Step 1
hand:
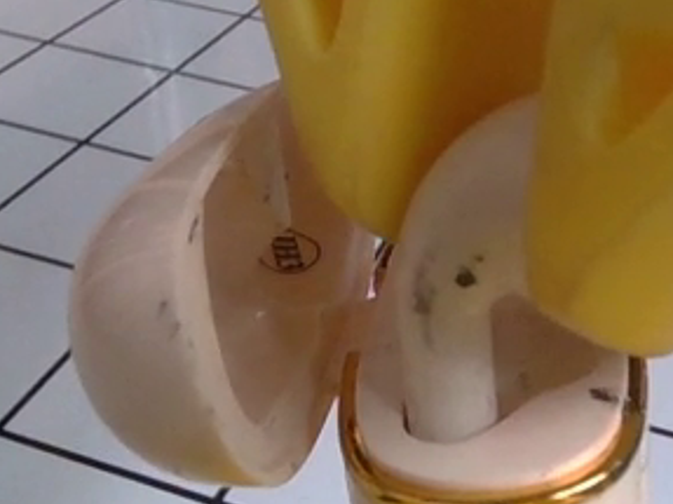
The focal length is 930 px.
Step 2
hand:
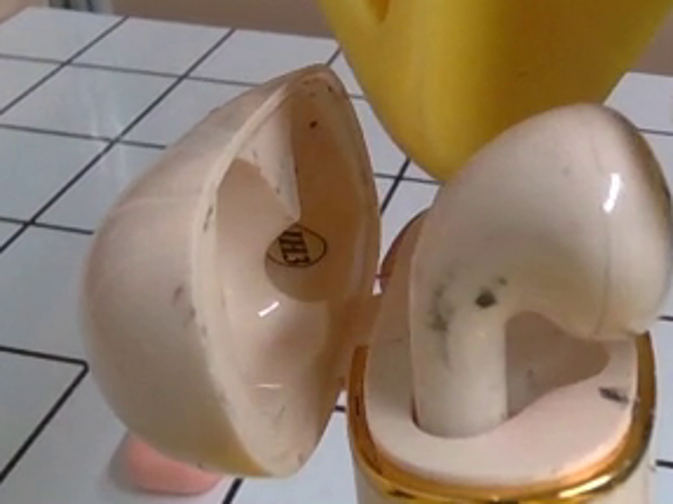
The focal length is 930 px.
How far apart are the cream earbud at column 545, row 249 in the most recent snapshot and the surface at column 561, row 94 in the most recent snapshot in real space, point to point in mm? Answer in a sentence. In the real scene, the cream earbud at column 545, row 249 in the most recent snapshot and the surface at column 561, row 94 in the most recent snapshot are separated by 26 mm, point to point.
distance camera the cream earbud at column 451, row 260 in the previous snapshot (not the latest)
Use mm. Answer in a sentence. In camera coordinates, the cream earbud at column 451, row 260 in the previous snapshot (not the latest) has a depth of 58 mm.
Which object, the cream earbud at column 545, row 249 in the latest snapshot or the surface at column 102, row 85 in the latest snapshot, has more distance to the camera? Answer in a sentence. Of the cream earbud at column 545, row 249 in the latest snapshot and the surface at column 102, row 85 in the latest snapshot, the more distant from the viewpoint is the surface at column 102, row 85 in the latest snapshot.
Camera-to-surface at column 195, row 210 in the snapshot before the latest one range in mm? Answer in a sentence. The camera depth at the surface at column 195, row 210 in the snapshot before the latest one is 71 mm.
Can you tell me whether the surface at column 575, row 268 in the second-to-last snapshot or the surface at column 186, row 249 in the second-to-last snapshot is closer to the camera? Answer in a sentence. Between the surface at column 575, row 268 in the second-to-last snapshot and the surface at column 186, row 249 in the second-to-last snapshot, the lens is nearest to the surface at column 575, row 268 in the second-to-last snapshot.
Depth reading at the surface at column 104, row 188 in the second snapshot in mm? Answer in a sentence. The picture puts the surface at column 104, row 188 in the second snapshot at a depth of 610 mm.
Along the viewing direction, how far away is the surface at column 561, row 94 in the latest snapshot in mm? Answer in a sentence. Seen from the camera, the surface at column 561, row 94 in the latest snapshot lies at a depth of 76 mm.
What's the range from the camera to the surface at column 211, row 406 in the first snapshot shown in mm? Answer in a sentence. The surface at column 211, row 406 in the first snapshot shown lies at roughly 69 mm from the camera.
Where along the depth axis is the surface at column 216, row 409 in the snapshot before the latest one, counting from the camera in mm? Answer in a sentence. The estimated depth of the surface at column 216, row 409 in the snapshot before the latest one from the camera is 69 mm.
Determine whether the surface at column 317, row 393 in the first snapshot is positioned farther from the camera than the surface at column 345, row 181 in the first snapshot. yes
